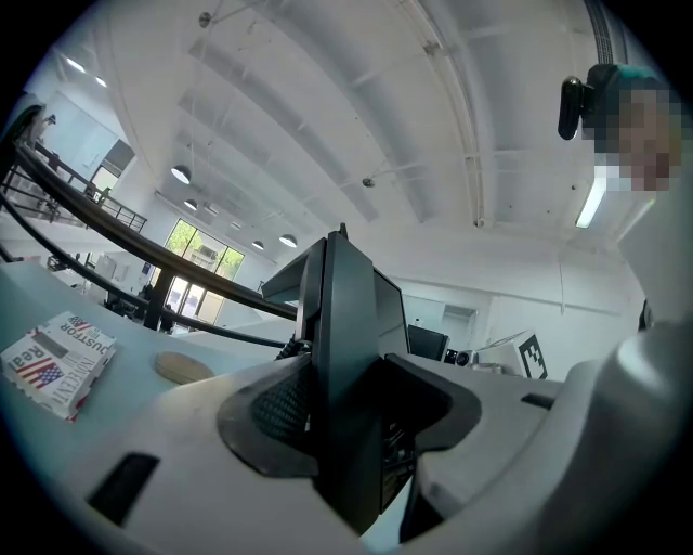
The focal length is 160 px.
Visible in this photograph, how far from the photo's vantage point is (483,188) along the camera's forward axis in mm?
1890

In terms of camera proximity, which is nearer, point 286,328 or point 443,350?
point 443,350

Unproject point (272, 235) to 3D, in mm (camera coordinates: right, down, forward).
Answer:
(-3128, -1702, 6312)

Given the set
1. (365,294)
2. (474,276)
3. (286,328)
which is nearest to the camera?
(365,294)

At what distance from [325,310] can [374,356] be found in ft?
0.143

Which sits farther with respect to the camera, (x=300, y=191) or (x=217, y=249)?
(x=217, y=249)

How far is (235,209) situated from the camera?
5.115 m

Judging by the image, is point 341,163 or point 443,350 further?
point 341,163

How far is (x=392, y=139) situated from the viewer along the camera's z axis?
216.7 cm

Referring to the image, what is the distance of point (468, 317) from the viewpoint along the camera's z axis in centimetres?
406.0

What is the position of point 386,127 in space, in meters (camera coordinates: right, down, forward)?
(0.595, -2.355, 2.015)

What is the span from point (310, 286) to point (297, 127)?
399.7cm

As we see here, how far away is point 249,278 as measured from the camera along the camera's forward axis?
6218 mm

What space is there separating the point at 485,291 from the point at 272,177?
17.743 feet

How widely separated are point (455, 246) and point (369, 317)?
11.742 feet

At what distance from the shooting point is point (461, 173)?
6.915 feet

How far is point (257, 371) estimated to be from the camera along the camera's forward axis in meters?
0.064

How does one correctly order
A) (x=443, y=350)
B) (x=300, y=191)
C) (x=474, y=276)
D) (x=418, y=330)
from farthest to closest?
(x=300, y=191) → (x=474, y=276) → (x=418, y=330) → (x=443, y=350)

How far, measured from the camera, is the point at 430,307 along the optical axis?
4547 mm

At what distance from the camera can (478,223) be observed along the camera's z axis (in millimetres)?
2571

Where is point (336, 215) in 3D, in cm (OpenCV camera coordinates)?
(-35.6, -184.6, 470.8)

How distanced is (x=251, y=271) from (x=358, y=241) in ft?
15.716

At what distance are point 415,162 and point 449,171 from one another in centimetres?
61.3
